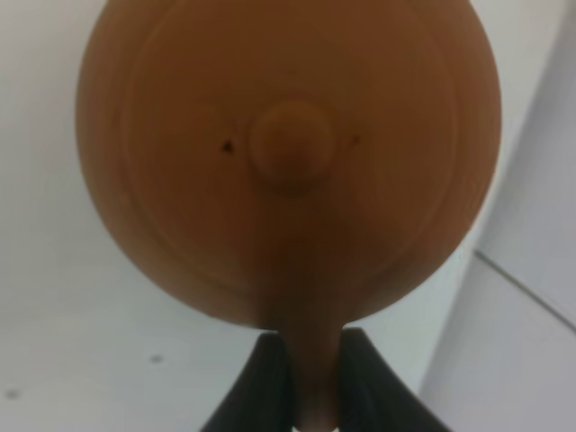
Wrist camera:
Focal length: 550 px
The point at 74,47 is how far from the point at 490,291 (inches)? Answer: Straight line: 11.7 in.
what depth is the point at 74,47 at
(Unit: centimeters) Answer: The depth is 16.7 cm.
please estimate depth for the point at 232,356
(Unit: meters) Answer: Around 0.278 m.
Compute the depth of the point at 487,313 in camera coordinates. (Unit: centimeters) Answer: Depth: 37.3 cm.
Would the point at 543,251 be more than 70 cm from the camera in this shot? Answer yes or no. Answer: no
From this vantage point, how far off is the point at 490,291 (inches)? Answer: The depth is 14.4 in.
